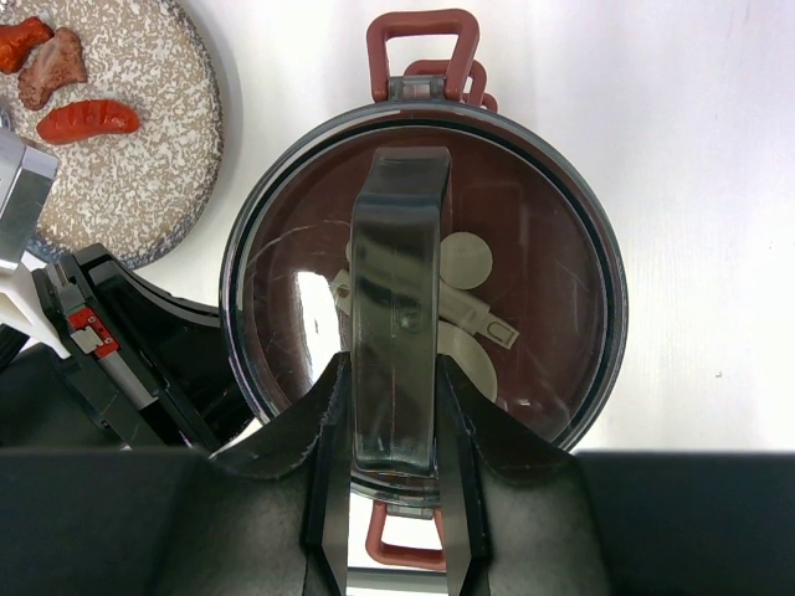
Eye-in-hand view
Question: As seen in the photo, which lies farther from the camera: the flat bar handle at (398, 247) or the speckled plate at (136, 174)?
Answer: The speckled plate, I'd say.

